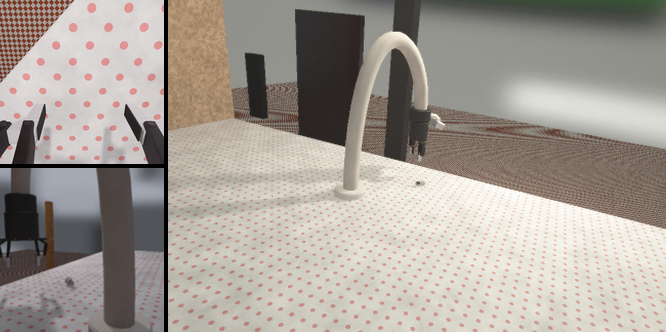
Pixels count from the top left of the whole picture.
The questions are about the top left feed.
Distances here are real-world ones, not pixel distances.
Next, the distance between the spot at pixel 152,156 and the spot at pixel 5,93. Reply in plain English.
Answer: approx 15.4 centimetres
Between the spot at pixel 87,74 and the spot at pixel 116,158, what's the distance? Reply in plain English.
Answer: I get 12.9 centimetres.
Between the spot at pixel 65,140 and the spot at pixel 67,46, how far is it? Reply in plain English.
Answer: I get 12.1 centimetres.
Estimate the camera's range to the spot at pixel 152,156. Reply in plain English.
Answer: About 8.1 centimetres from the camera.
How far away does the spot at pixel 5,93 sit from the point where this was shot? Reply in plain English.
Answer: Its depth is about 17.3 centimetres.
